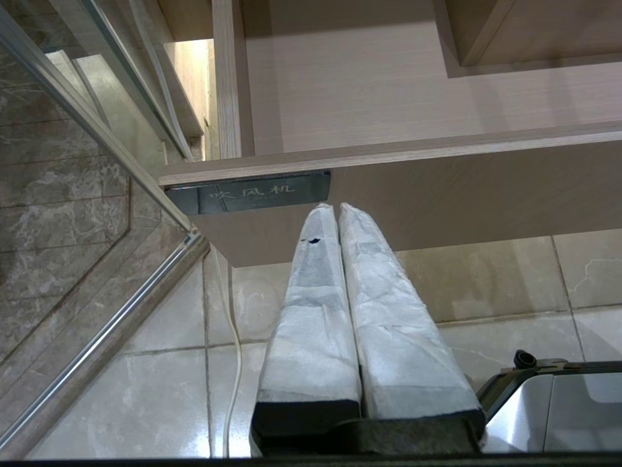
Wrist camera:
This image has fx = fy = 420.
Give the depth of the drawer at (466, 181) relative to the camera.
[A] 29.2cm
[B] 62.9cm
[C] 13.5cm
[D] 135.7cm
[A]

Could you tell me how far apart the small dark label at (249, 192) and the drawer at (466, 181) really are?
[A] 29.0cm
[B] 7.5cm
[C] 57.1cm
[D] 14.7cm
[D]

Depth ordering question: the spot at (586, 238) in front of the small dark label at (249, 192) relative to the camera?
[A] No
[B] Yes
[A]

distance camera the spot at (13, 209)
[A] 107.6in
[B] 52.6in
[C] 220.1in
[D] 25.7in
[D]

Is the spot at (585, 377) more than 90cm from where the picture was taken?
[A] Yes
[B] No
[B]

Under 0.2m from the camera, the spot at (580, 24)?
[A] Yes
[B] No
[B]

